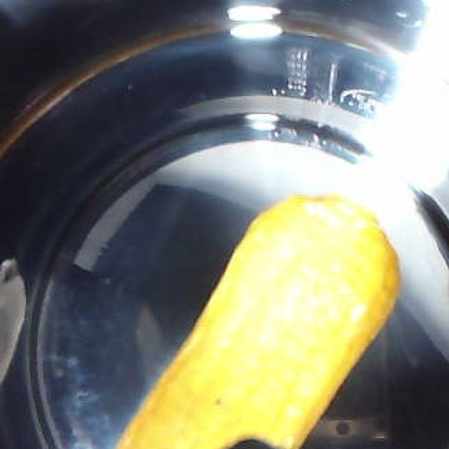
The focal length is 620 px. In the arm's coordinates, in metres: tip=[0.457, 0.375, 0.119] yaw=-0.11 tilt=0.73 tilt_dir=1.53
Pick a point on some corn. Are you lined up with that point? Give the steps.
Corn: pixel (272, 339)
Where the gripper would land if it went straight down: (244, 290)
Offset right in the image ≈ 0.006 m
Offset up in the image ≈ -0.011 m
Image right, in the arm's axes = (cos(yaw), sin(yaw)) = (cos(-0.11), sin(-0.11)) = (0.994, -0.110)
Image up, in the arm's axes = (-sin(yaw), cos(yaw)) = (0.110, 0.994)
Move = offset right × image right + offset up × image up = 0.006 × (0.994, -0.110) + (-0.011) × (0.110, 0.994) = (0.005, -0.012) m
New position = tip + move = (0.457, 0.375) + (0.005, -0.012) = (0.462, 0.363) m
Distance to move = √(0.005² + (-0.012)²) = 0.013 m
Lined up (within 0.02 m)? 0.013 < 0.02, so yes
